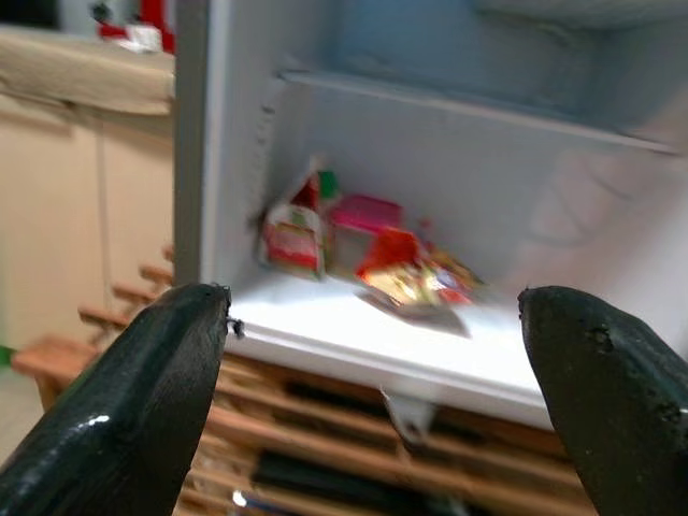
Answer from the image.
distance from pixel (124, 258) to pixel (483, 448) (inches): 31
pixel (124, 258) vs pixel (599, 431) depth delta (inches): 31
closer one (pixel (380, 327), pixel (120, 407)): pixel (120, 407)
